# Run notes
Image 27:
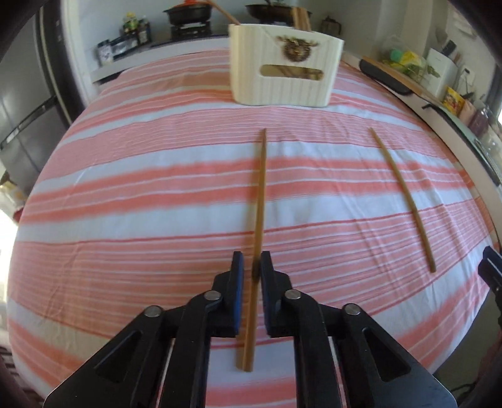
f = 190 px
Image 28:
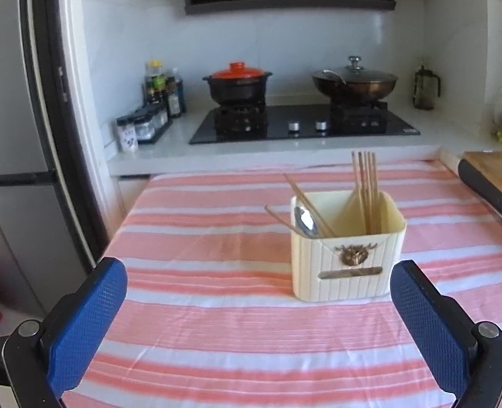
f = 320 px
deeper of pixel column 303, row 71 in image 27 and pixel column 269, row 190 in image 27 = Pixel column 303, row 71 in image 27.
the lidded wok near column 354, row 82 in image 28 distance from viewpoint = 914 millimetres.
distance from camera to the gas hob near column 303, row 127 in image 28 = 1014 millimetres.
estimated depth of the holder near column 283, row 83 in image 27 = 232 millimetres.
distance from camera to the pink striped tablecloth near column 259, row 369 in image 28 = 369 millimetres.
